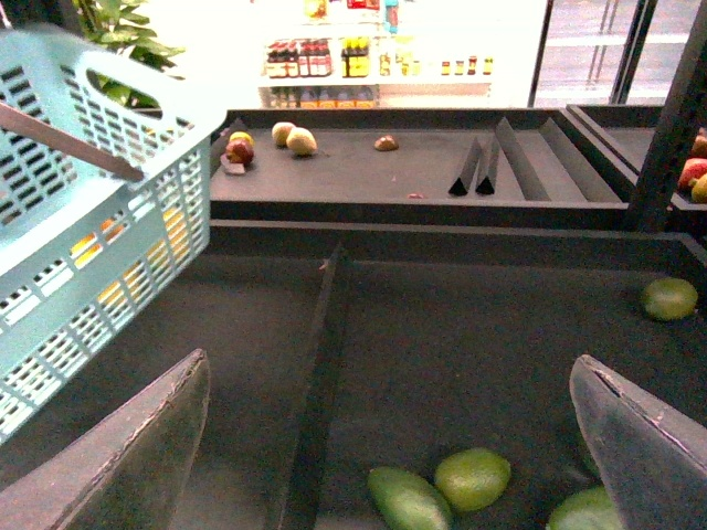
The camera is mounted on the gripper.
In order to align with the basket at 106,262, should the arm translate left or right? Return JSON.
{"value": "left"}
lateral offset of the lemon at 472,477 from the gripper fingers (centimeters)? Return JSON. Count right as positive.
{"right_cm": 11.2}
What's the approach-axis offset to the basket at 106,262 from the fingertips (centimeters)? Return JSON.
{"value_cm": 23.5}
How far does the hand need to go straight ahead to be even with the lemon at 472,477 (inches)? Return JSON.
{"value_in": 8.1}
